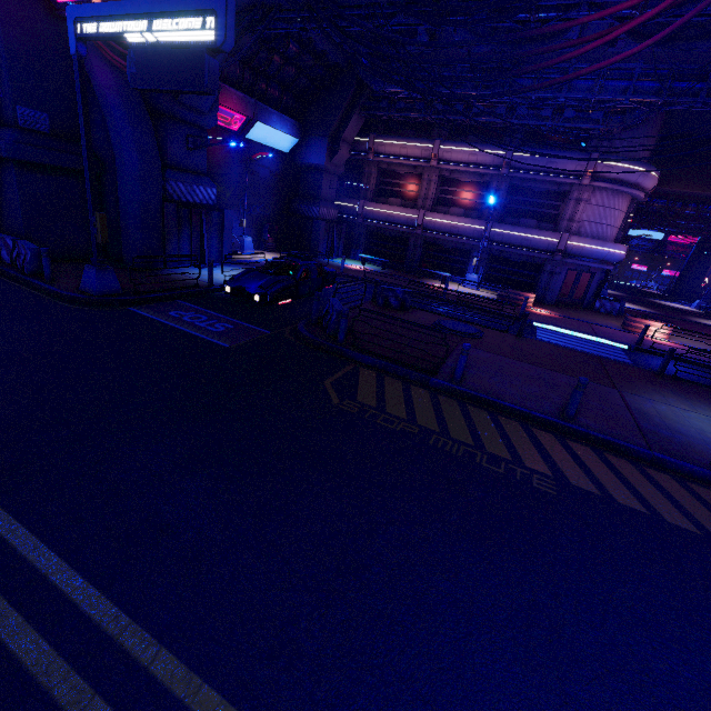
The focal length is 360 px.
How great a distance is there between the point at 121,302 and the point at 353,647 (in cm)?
1166

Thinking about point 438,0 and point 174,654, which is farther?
point 438,0

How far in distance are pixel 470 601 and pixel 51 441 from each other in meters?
6.21

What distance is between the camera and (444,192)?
26703 millimetres

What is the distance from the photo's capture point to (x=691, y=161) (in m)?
25.9

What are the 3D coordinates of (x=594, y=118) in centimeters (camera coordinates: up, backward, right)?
(1275, -1911, 1287)

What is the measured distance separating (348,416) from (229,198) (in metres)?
20.7

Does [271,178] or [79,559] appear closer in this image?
[79,559]

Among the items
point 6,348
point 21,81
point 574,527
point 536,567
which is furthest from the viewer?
point 21,81

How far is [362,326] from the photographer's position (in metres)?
12.8

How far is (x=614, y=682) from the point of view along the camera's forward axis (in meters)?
3.57

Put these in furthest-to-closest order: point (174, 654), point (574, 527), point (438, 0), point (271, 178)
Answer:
point (271, 178) > point (438, 0) > point (574, 527) > point (174, 654)

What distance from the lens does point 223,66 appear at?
10.3 metres

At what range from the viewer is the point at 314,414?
7223 millimetres

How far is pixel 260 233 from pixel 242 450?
23.6 meters

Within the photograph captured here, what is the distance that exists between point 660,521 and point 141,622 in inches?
299

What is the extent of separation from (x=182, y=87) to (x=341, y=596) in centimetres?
1027

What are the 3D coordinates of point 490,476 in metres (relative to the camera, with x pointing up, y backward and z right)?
(-2.14, -6.32, 2.40)

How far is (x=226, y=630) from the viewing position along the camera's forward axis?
3428 mm

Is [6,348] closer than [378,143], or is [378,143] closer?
[6,348]

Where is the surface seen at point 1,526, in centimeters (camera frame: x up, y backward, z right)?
(-192, -401, -399)

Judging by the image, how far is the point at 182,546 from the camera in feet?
13.6

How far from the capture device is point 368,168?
2822 centimetres
